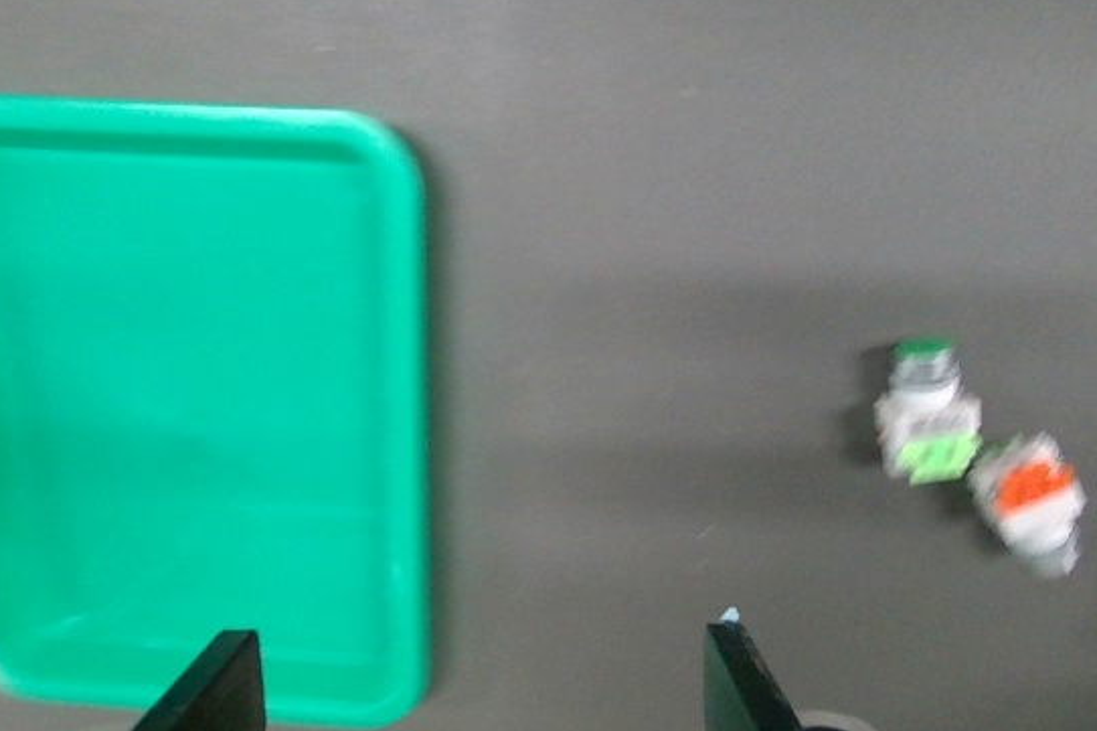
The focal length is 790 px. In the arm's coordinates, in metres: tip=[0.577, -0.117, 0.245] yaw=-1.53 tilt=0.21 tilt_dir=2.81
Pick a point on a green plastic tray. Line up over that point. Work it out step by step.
Green plastic tray: pixel (154, 300)
Spot straight below the gripper: (552, 373)
Offset right in the picture ≈ -0.205 m
Offset up in the picture ≈ 0.039 m
Picture right, in the arm's axes = (cos(yaw), sin(yaw)) = (cos(-1.53), sin(-1.53)) = (0.041, -0.999)
Picture up, in the arm's axes = (-sin(yaw), cos(yaw)) = (0.999, 0.041)
Move = offset right × picture right + offset up × picture up = -0.205 × (0.041, -0.999) + 0.039 × (0.999, 0.041) = (0.031, 0.206) m
New position = tip + move = (0.577, -0.117) + (0.031, 0.206) = (0.608, 0.089) m
Distance to move = √(0.031² + 0.206²) = 0.208 m
Lined up to begin with (within 0.02 m)? 0.208 ≥ 0.02, so no
